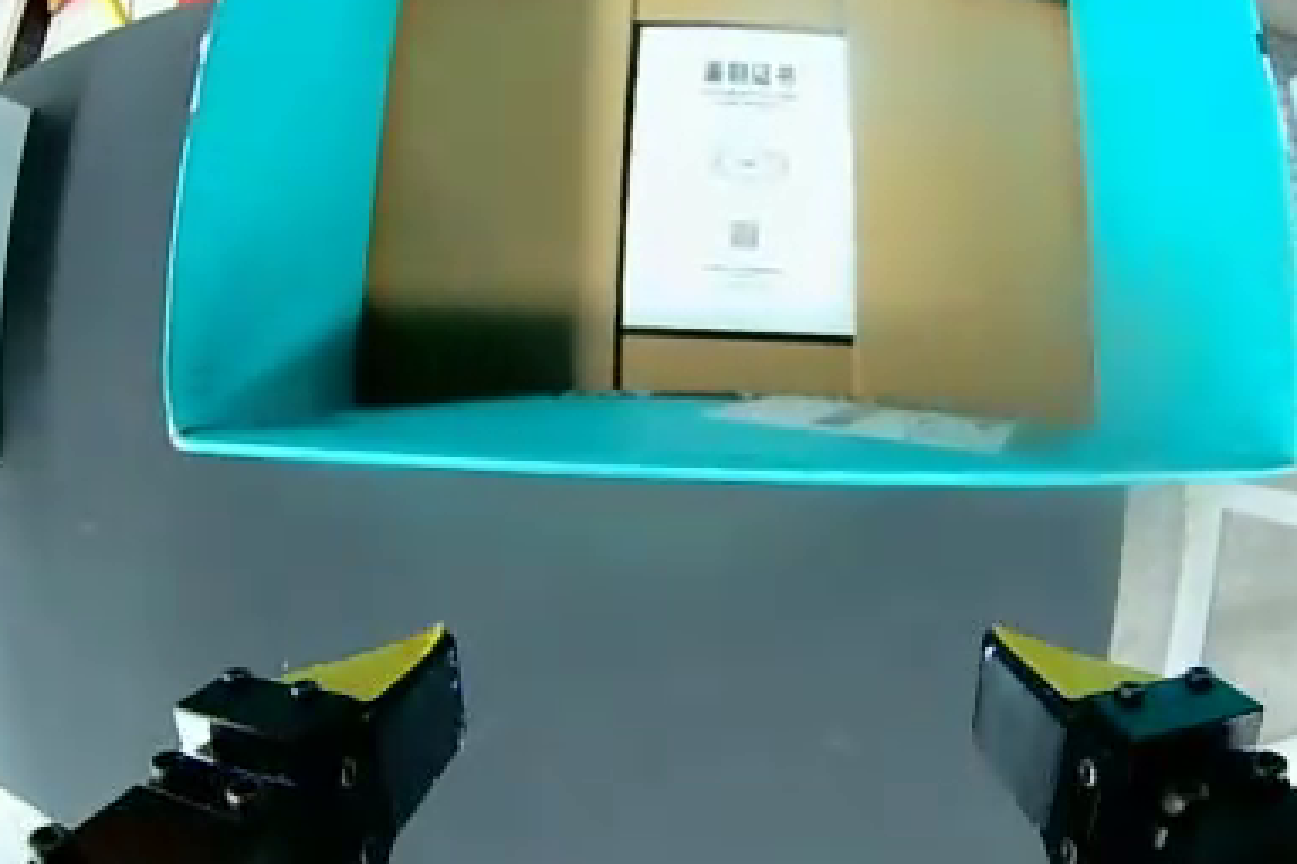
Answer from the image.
> The white sheet — how wide is it in reality?
About 11 centimeters across.
> Say the depth of the white sheet.
I'd estimate 35 centimeters.
